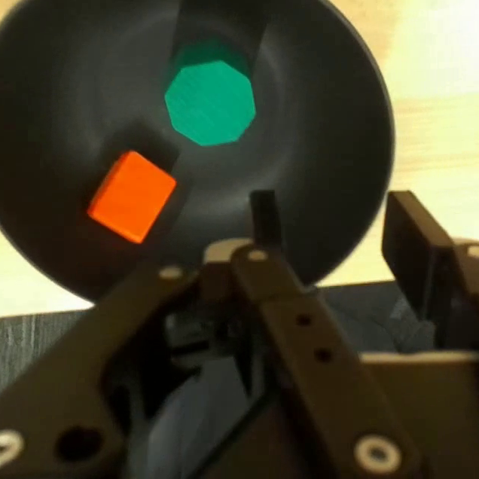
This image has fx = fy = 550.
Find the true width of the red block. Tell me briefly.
For the red block, the width is 3.2 centimetres.

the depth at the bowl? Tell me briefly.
Looking through the camera, the bowl is about 26.8 centimetres away.

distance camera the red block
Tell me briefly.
The distance from the camera to the red block is 27.3 centimetres.

